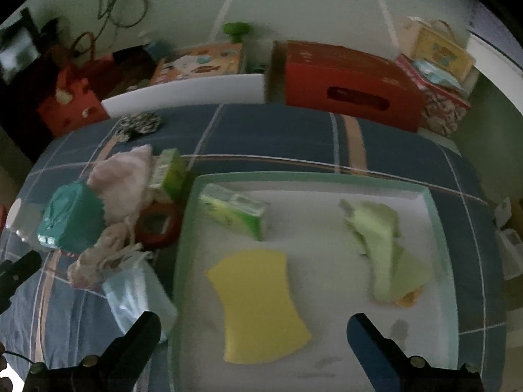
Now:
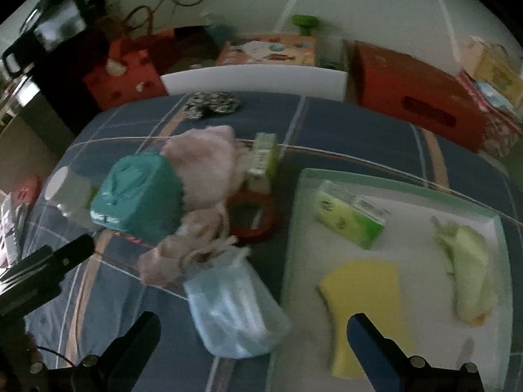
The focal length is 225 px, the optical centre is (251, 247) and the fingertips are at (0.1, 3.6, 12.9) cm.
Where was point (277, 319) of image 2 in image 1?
[167, 309]
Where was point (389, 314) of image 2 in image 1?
[275, 301]
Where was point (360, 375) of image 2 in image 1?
[253, 359]
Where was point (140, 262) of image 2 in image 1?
[68, 271]
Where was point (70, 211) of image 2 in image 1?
[26, 236]
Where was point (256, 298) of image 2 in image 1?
[146, 291]
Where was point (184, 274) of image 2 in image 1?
[103, 278]
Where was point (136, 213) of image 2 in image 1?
[64, 233]
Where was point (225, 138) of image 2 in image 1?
[142, 157]
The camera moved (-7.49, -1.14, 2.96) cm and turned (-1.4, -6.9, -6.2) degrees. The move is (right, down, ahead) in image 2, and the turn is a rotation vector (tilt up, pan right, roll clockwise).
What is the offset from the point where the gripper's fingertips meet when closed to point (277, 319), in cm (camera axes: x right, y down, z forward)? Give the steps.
Same point in image 1: (167, 309)
Lens distortion: too large to triangulate
Estimated depth ≈ 15.3 cm
Right of the camera ≈ 1.9 cm
Down from the camera ≈ 5.1 cm
From the fingertips = (right, down, depth) - fingertips = (1.9, 5.1, 15.3) - (0.1, 3.6, 12.9) = (1.8, 1.5, 2.4) cm
Would the fingertips close on that exact spot? no
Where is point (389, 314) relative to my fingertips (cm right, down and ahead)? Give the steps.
Same point in image 1: (275, 301)
Lens distortion: too large to triangulate
Estimated depth ≈ 15.2 cm
Right of the camera ≈ 11.2 cm
Down from the camera ≈ 5.4 cm
From the fingertips = (right, down, depth) - fingertips = (11.2, 5.4, 15.2) - (0.1, 3.6, 12.9) = (11.1, 1.8, 2.3) cm
Would the fingertips close on that exact spot? no
